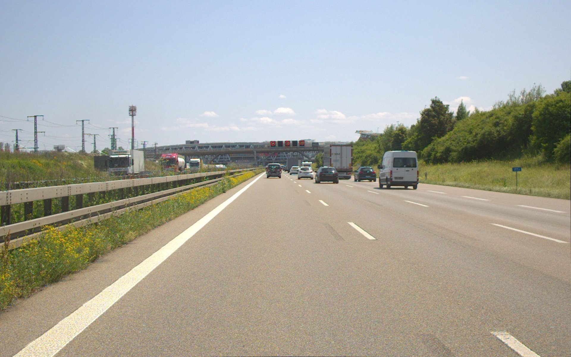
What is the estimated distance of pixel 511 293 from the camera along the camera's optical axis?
12343mm

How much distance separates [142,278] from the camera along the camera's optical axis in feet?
44.7

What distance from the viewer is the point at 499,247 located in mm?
19143

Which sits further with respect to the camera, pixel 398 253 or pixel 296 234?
pixel 296 234

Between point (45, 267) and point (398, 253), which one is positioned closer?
point (45, 267)

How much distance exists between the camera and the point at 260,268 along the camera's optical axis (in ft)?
49.2

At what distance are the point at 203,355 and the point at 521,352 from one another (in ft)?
8.61

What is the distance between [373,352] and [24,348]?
2.88 m

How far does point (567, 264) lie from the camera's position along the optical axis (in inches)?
631

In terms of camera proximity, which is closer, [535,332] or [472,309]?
[535,332]

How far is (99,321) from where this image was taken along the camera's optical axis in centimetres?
997

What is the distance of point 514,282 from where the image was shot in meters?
13.5

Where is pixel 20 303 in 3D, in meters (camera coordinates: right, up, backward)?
(-2.72, -1.32, -10.52)

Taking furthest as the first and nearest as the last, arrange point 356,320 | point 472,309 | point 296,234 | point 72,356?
point 296,234, point 472,309, point 356,320, point 72,356

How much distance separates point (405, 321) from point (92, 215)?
8.88m

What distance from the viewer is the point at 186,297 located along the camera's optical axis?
38.2 ft

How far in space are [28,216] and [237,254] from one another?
3984mm

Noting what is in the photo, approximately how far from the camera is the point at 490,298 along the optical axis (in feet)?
38.9

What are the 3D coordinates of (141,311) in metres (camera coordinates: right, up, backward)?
(-1.48, -1.41, -10.61)

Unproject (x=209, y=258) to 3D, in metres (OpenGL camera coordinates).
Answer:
(-1.20, -1.36, -16.61)

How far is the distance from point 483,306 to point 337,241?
30.1 feet

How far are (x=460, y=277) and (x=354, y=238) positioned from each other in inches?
272

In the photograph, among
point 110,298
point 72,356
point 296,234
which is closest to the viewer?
point 72,356
